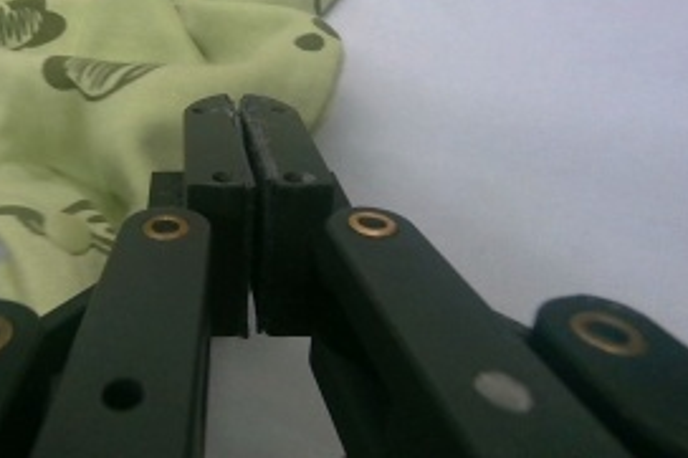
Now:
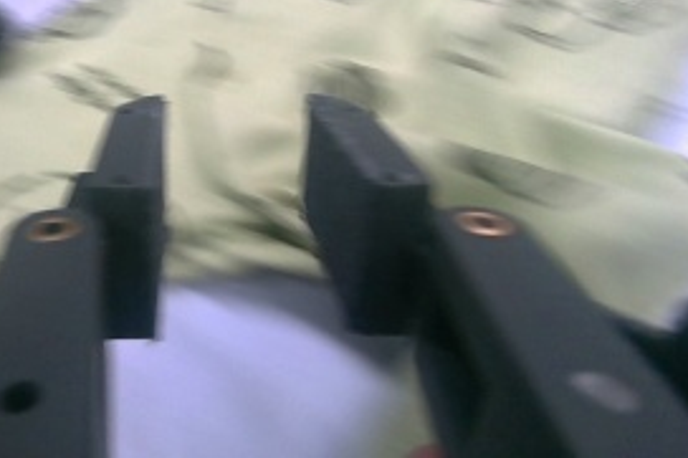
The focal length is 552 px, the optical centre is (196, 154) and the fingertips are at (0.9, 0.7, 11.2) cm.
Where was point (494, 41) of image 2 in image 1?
out of view
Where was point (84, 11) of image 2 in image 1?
out of view
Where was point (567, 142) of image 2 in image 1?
[212, 28]
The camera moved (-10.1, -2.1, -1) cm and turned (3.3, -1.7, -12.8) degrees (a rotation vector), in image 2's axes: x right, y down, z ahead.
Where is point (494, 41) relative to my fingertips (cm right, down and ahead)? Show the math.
In image 1: out of view, so can't triangulate
Estimated depth ≈ 21.6 cm
Right of the camera = (x - centre x) * depth / focal length = (494 - 196) * 21.6 / 552 = 11.7 cm
Down from the camera = (y - centre y) * depth / focal length = (41 - 154) * 21.6 / 552 = -4.4 cm
From the fingertips = (right, down, depth) - fingertips = (11.7, -4.4, 21.6) - (0.9, 0.7, 11.2) = (10.8, -5.1, 10.4) cm
Between the fingers? no
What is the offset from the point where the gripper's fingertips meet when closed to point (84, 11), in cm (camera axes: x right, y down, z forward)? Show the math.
In image 1: out of view, so can't triangulate
Estimated depth ≈ 24.5 cm
Right of the camera = (x - centre x) * depth / focal length = (84 - 196) * 24.5 / 552 = -5.0 cm
Down from the camera = (y - centre y) * depth / focal length = (11 - 154) * 24.5 / 552 = -6.3 cm
From the fingertips = (right, down, depth) - fingertips = (-5.0, -6.3, 24.5) - (0.9, 0.7, 11.2) = (-5.9, -7.0, 13.3) cm
Between the fingers? no
